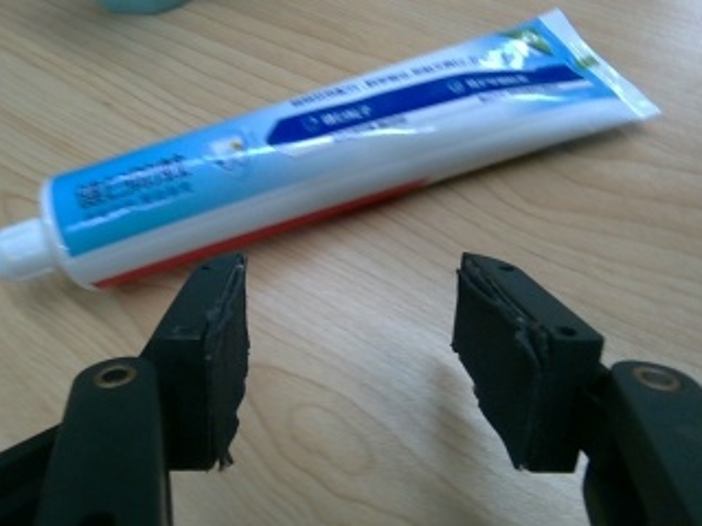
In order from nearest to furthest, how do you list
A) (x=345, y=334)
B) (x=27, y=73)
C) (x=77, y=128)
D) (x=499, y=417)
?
1. (x=499, y=417)
2. (x=345, y=334)
3. (x=77, y=128)
4. (x=27, y=73)

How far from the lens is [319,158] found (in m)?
0.139

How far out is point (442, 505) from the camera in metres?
0.120

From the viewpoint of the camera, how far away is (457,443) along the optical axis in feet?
0.415

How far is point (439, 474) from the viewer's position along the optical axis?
0.124m

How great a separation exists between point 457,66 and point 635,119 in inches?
2.33

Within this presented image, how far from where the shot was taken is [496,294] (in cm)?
8.7

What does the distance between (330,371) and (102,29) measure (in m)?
0.208

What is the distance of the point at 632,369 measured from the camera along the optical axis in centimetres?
7.0

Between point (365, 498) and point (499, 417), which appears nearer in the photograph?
point (499, 417)

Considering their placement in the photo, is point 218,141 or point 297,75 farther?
point 297,75

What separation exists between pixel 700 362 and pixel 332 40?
6.82 inches

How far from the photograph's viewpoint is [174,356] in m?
0.067

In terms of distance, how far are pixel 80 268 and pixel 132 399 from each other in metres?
0.090

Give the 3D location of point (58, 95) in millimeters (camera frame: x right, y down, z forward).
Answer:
(-134, -77, 206)

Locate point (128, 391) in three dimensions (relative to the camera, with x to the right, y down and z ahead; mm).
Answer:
(-29, 17, 60)

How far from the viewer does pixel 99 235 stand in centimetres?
13.0
